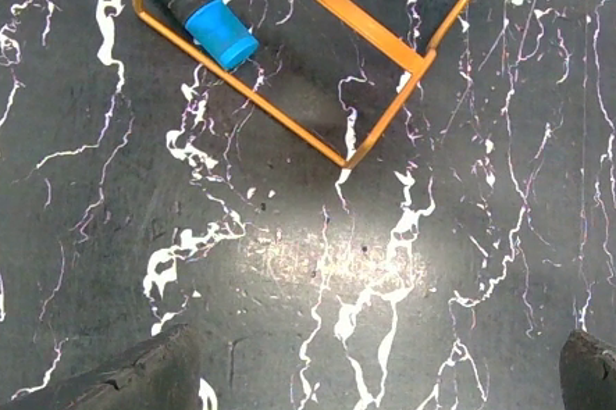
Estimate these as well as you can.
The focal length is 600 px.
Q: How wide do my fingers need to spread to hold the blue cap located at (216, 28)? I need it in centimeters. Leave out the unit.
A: 3.5
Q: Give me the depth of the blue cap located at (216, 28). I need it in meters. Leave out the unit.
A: 0.335
